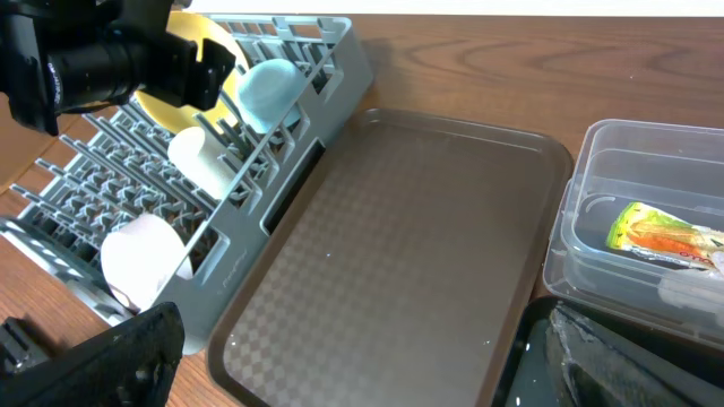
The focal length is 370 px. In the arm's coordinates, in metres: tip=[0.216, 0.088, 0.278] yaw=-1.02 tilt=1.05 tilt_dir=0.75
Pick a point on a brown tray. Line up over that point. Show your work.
Brown tray: pixel (368, 321)
Where the gripper would land: below the picture
Gap right in the picture ≈ -0.087 m
Gap up in the picture ≈ 0.086 m
Picture right, in the arm's axes = (cos(yaw), sin(yaw)) = (cos(-1.02), sin(-1.02)) = (0.523, -0.852)
Picture up, in the arm's axes = (-sin(yaw), cos(yaw)) = (0.852, 0.523)
Move = gap right × picture right + gap up × picture up = -0.087 × (0.523, -0.852) + 0.086 × (0.852, 0.523) = (0.028, 0.119) m
New position = tip + move = (0.216, 0.088) + (0.028, 0.119) = (0.244, 0.207) m
Length of the move = √(0.028² + 0.119²) = 0.122 m
Lined up before the move (within 0.02 m)? 0.122 ≥ 0.02, so no
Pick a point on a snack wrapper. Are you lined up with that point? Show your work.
Snack wrapper: pixel (649, 233)
Where the gripper would land: below the picture
Gap right in the picture ≈ 0.185 m
Gap up in the picture ≈ 0.136 m
Picture right, in the arm's axes = (cos(yaw), sin(yaw)) = (cos(-1.02), sin(-1.02)) = (0.523, -0.852)
Picture up, in the arm's axes = (-sin(yaw), cos(yaw)) = (0.852, 0.523)
Move = gap right × picture right + gap up × picture up = 0.185 × (0.523, -0.852) + 0.136 × (0.852, 0.523) = (0.213, -0.086) m
New position = tip + move = (0.216, 0.088) + (0.213, -0.086) = (0.429, 0.002) m
Length of the move = √(0.213² + (-0.086)²) = 0.230 m
Lined up (within 0.02 m)? 0.230 ≥ 0.02, so no
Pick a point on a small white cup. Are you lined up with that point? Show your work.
Small white cup: pixel (197, 148)
Where the gripper would land: below the picture
Gap right in the picture ≈ -0.274 m
Gap up in the picture ≈ 0.283 m
Picture right, in the arm's axes = (cos(yaw), sin(yaw)) = (cos(-1.02), sin(-1.02)) = (0.523, -0.852)
Picture up, in the arm's axes = (-sin(yaw), cos(yaw)) = (0.852, 0.523)
Move = gap right × picture right + gap up × picture up = -0.274 × (0.523, -0.852) + 0.283 × (0.852, 0.523) = (0.098, 0.381) m
New position = tip + move = (0.216, 0.088) + (0.098, 0.381) = (0.314, 0.469) m
Length of the move = √(0.098² + 0.381²) = 0.393 m
Lined up (within 0.02 m)? 0.393 ≥ 0.02, so no
